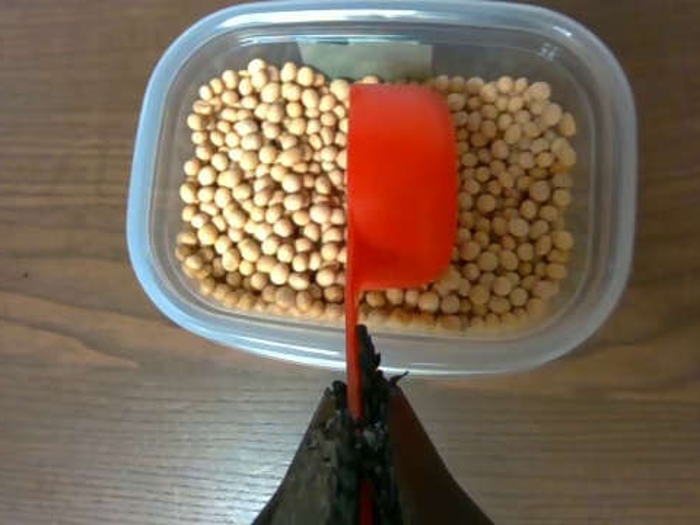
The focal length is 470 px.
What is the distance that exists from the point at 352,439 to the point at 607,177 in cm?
11.8

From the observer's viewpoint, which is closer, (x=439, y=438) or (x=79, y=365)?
(x=439, y=438)

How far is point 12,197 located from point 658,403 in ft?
1.062

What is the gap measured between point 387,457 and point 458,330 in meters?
0.092

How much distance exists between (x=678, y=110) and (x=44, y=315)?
1.035 feet

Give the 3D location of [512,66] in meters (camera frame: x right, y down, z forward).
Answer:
(0.056, -0.068, 0.162)

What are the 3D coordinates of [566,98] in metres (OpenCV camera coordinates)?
(0.073, -0.055, 0.158)

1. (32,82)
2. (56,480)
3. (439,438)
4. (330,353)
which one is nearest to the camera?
(330,353)

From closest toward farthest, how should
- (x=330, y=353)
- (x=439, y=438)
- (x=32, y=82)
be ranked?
(x=330, y=353) < (x=439, y=438) < (x=32, y=82)

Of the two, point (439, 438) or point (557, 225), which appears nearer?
point (557, 225)

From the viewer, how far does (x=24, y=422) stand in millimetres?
233

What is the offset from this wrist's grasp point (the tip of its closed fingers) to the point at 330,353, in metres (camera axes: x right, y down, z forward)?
(-0.006, -0.006, 0.053)

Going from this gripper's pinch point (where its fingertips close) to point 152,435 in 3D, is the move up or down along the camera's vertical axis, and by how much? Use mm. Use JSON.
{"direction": "down", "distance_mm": 48}

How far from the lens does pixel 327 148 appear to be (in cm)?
16.8

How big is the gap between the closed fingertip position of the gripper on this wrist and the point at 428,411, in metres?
0.123

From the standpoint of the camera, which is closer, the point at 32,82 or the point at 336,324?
the point at 336,324

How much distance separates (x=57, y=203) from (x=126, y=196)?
3.8 cm

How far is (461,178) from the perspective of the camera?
0.169 metres

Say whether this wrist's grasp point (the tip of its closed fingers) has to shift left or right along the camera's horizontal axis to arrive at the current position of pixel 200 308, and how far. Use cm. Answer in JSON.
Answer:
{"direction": "left", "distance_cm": 4.9}

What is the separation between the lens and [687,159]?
205mm

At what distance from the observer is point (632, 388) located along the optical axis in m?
0.199

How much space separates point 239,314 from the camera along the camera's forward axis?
155 millimetres

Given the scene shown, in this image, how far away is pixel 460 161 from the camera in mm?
170

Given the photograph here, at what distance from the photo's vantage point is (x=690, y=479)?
19.3cm

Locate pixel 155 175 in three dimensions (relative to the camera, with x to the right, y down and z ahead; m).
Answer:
(-0.066, -0.030, 0.161)

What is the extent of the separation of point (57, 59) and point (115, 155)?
66mm

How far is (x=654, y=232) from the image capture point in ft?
0.669
